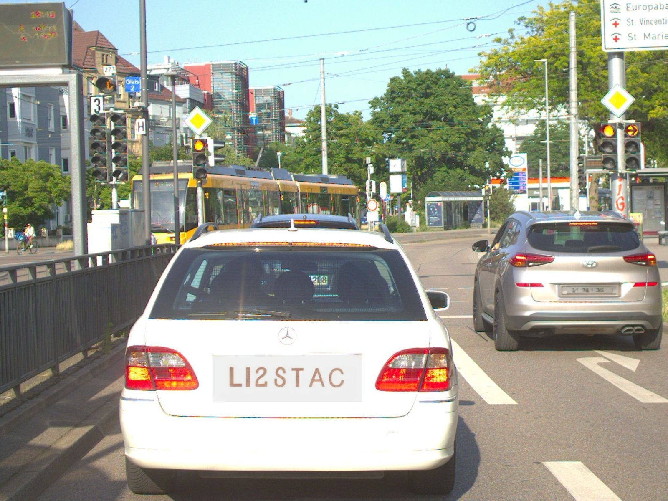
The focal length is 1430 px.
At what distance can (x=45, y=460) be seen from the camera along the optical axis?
8.44 m

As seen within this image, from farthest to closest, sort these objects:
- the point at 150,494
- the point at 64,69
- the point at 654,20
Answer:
the point at 654,20 → the point at 64,69 → the point at 150,494

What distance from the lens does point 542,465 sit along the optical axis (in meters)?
8.92

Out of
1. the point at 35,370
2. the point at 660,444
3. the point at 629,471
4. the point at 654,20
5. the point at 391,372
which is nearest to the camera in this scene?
the point at 391,372

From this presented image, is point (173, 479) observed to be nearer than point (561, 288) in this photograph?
Yes

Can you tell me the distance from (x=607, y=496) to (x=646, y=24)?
17438 mm

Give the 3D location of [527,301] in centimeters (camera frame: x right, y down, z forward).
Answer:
(215, 56, 1583)

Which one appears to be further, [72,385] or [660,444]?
[72,385]

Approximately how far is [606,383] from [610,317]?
2.34 meters

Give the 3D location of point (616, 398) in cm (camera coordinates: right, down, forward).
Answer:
(244, 127, 1231)

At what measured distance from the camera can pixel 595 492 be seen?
8.14 meters

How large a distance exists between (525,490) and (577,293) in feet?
26.2

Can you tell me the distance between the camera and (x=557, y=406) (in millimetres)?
11848

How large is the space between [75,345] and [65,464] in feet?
13.2

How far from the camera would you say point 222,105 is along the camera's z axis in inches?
1114

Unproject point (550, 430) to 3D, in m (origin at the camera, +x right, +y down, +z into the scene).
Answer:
(1.59, 1.32, 10.50)

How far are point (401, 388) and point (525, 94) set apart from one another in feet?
230

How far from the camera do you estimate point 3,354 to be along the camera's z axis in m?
9.71

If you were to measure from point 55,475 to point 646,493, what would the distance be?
3.35 m

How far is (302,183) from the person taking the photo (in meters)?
60.7

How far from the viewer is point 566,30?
240 feet

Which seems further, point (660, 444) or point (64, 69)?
point (64, 69)

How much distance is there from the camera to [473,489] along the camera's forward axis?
8159mm
